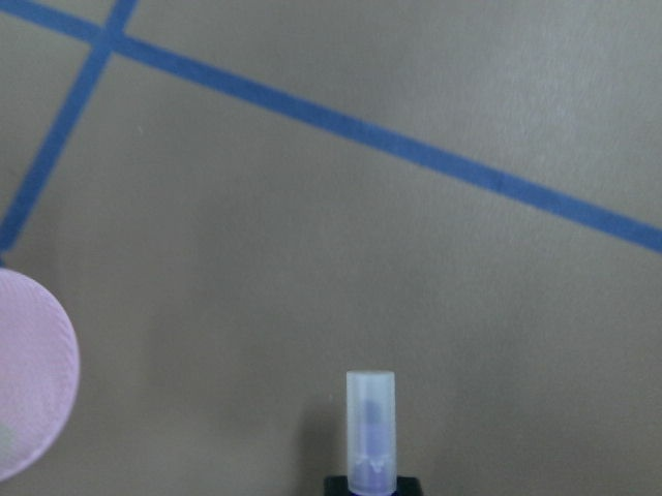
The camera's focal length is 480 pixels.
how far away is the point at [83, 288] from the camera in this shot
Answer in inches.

The distance between the lens and the point at [83, 288] is 7.8 inches.

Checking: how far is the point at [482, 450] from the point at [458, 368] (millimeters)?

As the crow flies, the point at [482, 450] to the point at [458, 368] is 32 millimeters.

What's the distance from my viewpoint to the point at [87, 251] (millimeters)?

Measured from the camera, the point at [87, 251] is 202 millimeters away.

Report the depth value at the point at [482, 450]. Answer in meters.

The point at [482, 450] has a depth from the camera of 0.186 meters.

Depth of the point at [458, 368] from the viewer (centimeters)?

From the viewpoint of this photo, the point at [458, 368] is 19.1 centimeters away.

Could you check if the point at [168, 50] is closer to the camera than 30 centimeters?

Yes.

